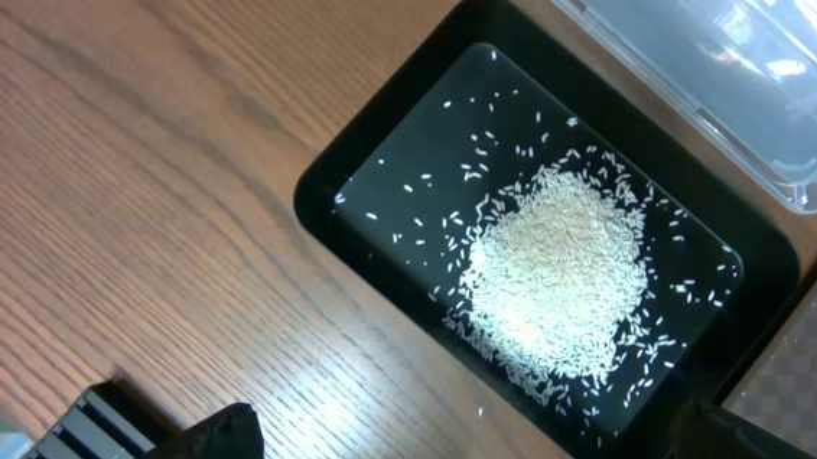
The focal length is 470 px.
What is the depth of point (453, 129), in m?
0.316
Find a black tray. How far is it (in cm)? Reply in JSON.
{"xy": [485, 55], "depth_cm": 32.2}
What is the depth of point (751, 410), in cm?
31.3
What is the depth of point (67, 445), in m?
0.275
